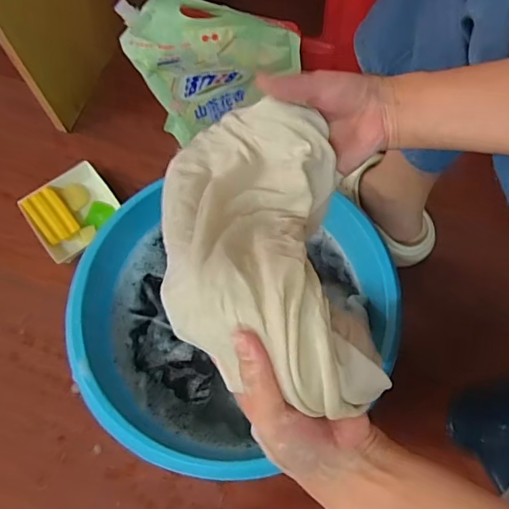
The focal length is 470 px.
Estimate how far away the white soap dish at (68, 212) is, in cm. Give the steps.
Edge pixels: (37, 238), (111, 190)
True size ≈ 13.3 cm
Apparent size = √((111 − 37)² + (238 − 190)²) = 88 px
Distance = focal length × true size / apparent size = 470 × 13.3 / 88 = 71.0 cm
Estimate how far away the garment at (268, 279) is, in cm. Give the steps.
Edge pixels: (260, 101), (339, 419)
True size ≈ 22.5 cm
Apparent size = √((339 − 260)² + (419 − 101)²) = 328 px
Distance = focal length × true size / apparent size = 470 × 22.5 / 328 = 32.2 cm
